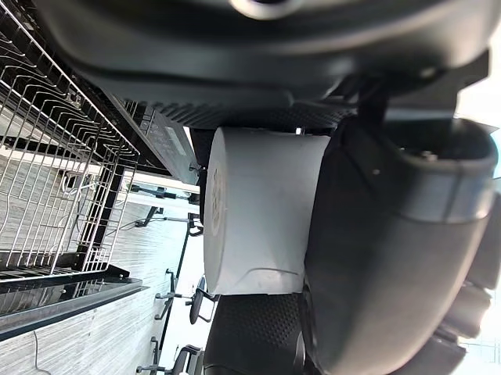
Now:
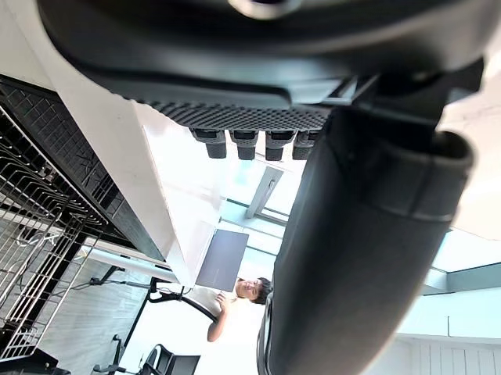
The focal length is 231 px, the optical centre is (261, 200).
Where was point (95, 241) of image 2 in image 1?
[132, 173]
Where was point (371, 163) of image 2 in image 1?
on the gripper
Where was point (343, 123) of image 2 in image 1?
on the gripper
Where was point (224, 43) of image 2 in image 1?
on the gripper
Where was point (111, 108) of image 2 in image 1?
out of view
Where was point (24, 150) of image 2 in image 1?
[47, 70]
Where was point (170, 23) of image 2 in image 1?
on the gripper
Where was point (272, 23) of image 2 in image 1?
on the gripper
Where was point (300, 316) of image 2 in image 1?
on the gripper
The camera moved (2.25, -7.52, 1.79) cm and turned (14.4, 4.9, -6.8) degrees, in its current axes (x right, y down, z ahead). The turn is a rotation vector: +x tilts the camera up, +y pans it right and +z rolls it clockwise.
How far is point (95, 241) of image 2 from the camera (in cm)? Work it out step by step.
Match in image 1: (132, 173)
Lens distortion: small
Without the rotation = (132, 173) rotated by (-14.4, -4.9, 6.8) degrees = (107, 214)
Parallax in y = 214 - 241 = -27 px
Pixels from centre = 214 - 200 = 14 px
Depth = (focal length · move down - pixels from centre · move ahead) / parallax = (231 · (-7.52) - 14 · 1.79) / (-27) = (-1737.12 - 25.06) / (-27) = -1762.18 / (-27) = 65.3 cm
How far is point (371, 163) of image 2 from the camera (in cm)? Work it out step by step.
Match in image 1: it moves with the camera, so can't triangulate
Estimated depth ≈ 4.7 cm
